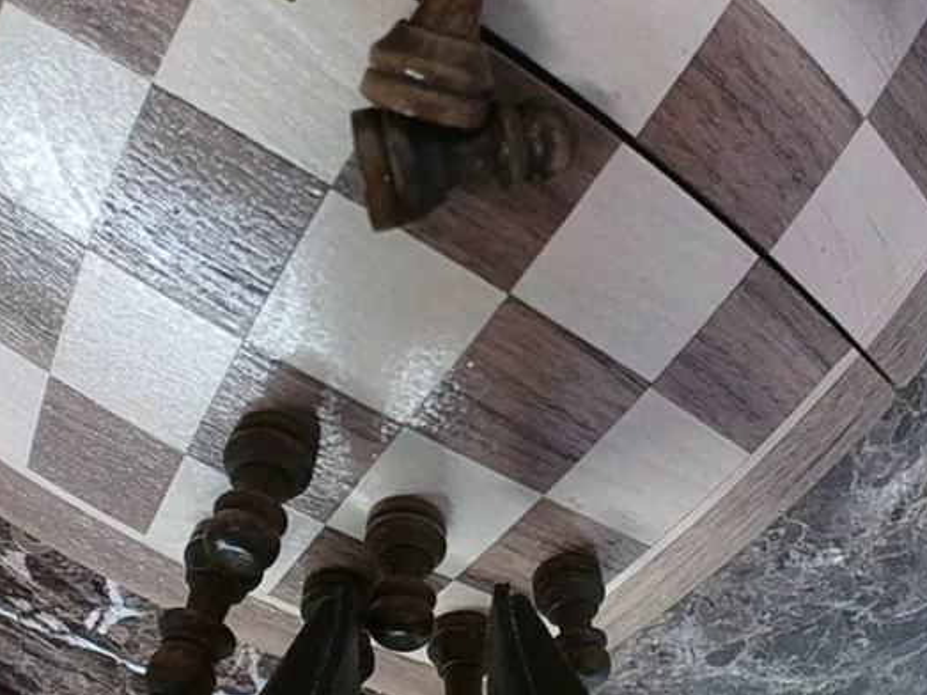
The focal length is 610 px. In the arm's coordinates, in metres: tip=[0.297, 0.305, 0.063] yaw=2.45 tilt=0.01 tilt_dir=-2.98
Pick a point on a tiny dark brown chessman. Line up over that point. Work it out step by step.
Tiny dark brown chessman: pixel (405, 525)
Going straight down, the gripper lands at: (423, 622)
Offset right in the picture ≈ -0.004 m
Offset up in the picture ≈ 0.006 m
Picture right, in the arm's axes = (cos(yaw), sin(yaw)) = (cos(2.45), sin(2.45)) = (-0.770, 0.638)
Picture up, in the arm's axes = (-sin(yaw), cos(yaw)) = (-0.638, -0.770)
Move = offset right * picture right + offset up * picture up = -0.004 * (-0.770, 0.638) + 0.006 * (-0.638, -0.770) = (-0.001, -0.007) m
Goal = tip + move = (0.297, 0.305) + (-0.001, -0.007) = (0.296, 0.298) m
Distance to move = sqrt((-0.001)^2 + (-0.007)^2) = 0.007 m
Lined up before moving (within 0.02 m)? 0.007 < 0.02, so yes
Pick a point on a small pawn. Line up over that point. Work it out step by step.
Small pawn: pixel (428, 73)
Going straight down, the gripper lands at: (423, 622)
Offset right in the picture ≈ 0.001 m
Offset up in the picture ≈ 0.084 m
Picture right, in the arm's axes = (cos(yaw), sin(yaw)) = (cos(2.45), sin(2.45)) = (-0.770, 0.638)
Picture up, in the arm's axes = (-sin(yaw), cos(yaw)) = (-0.638, -0.770)
Move = offset right * picture right + offset up * picture up = 0.001 * (-0.770, 0.638) + 0.084 * (-0.638, -0.770) = (-0.054, -0.064) m
Goal = tip + move = (0.297, 0.305) + (-0.054, -0.064) = (0.243, 0.241) m
Distance to move = sqrt((-0.054)^2 + (-0.064)^2) = 0.084 m
Lined up before moving (within 0.02 m)? 0.084 >= 0.02, so no
